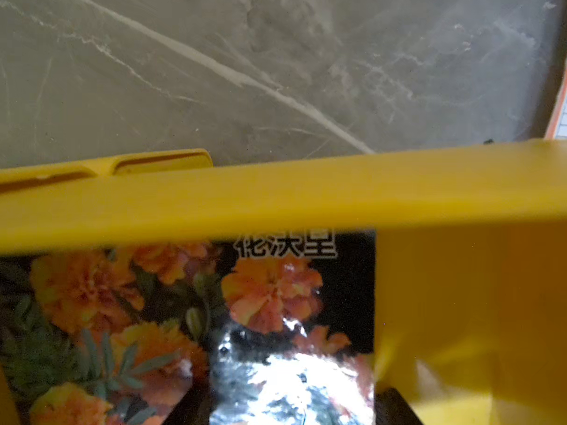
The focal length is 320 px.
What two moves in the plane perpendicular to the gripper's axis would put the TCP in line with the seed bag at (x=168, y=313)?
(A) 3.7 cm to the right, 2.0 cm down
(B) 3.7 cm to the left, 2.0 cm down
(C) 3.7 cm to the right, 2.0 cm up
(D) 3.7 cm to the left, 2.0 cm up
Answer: D
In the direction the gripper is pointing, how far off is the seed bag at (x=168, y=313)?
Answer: 1.4 cm
